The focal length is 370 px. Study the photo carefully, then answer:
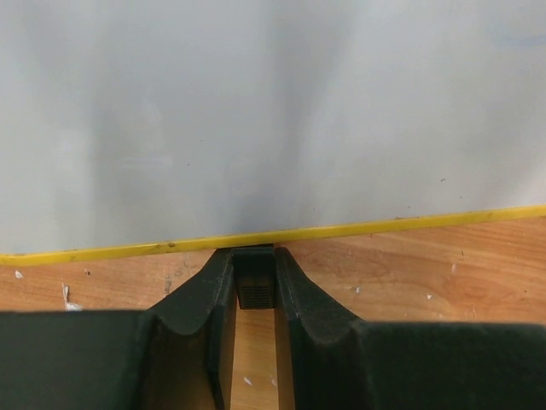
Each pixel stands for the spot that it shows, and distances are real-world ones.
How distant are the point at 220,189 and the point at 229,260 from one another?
35mm

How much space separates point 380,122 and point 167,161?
7.9cm

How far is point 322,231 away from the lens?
15.3cm

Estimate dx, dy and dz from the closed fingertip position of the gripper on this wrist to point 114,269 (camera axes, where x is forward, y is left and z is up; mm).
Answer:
(4, 60, -7)

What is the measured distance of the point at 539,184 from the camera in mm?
151

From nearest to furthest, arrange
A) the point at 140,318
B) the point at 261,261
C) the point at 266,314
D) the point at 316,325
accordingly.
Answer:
the point at 140,318
the point at 316,325
the point at 261,261
the point at 266,314

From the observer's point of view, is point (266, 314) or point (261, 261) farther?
point (266, 314)

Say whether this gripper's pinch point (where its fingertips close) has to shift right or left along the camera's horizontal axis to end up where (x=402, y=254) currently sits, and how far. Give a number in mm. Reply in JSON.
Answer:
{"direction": "right", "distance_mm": 60}

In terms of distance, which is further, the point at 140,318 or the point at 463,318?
the point at 463,318

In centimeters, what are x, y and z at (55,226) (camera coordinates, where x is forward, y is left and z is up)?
(14.7, 9.0, -0.9)

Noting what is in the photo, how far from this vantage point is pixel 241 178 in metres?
0.14

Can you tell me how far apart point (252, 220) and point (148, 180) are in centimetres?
4.4

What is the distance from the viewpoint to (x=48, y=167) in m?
0.14

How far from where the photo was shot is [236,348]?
0.496ft

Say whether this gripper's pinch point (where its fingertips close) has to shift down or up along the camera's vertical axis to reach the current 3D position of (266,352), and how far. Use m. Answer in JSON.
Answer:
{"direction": "down", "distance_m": 0.041}

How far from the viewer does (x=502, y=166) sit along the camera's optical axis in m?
0.15

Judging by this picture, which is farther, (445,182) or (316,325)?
(445,182)

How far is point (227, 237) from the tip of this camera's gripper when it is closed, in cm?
1.4

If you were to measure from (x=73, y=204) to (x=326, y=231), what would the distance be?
10.3 cm

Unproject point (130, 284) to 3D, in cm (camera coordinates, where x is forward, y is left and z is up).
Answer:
(15.2, 6.0, -3.4)

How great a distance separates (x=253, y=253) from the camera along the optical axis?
130 mm

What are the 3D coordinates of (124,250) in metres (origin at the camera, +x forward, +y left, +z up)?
(0.152, 0.063, -0.019)

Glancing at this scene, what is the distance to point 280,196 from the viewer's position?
0.481ft

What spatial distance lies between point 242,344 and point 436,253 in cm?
8.9

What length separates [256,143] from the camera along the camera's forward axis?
134mm

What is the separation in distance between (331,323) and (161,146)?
0.09 m

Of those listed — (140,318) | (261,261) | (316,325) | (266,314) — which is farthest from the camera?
(266,314)
